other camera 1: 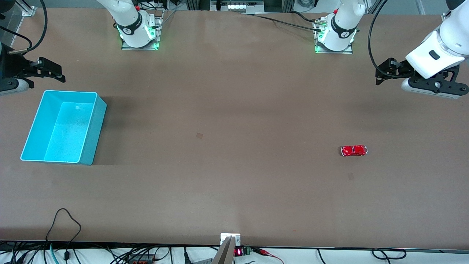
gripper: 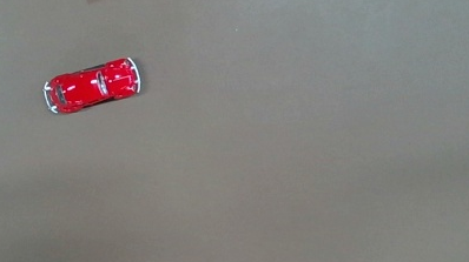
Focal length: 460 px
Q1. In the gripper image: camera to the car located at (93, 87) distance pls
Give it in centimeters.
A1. 55.0 cm

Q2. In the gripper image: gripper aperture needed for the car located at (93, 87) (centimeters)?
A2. 4.2 cm

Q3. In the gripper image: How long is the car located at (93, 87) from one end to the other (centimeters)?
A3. 12.1 cm

